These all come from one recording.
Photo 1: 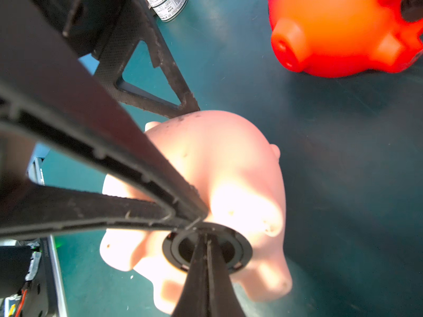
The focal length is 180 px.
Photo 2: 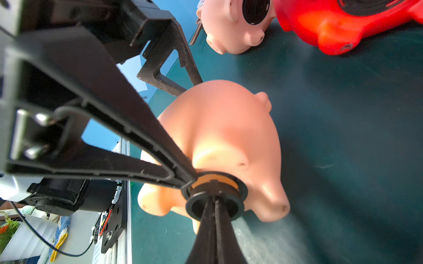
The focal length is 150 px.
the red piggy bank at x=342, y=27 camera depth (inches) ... 4.9
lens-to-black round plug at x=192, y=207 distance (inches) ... 3.6
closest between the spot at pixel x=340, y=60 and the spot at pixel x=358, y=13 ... spot at pixel x=358, y=13
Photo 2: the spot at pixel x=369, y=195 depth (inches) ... 3.7
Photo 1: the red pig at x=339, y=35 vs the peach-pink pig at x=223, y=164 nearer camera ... peach-pink pig
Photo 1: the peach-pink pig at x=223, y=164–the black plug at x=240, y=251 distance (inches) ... 1.7
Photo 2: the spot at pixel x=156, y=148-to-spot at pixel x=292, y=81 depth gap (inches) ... 3.7
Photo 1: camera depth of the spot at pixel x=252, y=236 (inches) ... 3.5
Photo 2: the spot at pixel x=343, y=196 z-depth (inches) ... 4.0
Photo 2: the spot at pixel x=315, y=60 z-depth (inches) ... 6.3
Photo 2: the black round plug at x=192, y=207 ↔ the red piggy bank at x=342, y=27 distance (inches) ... 7.0
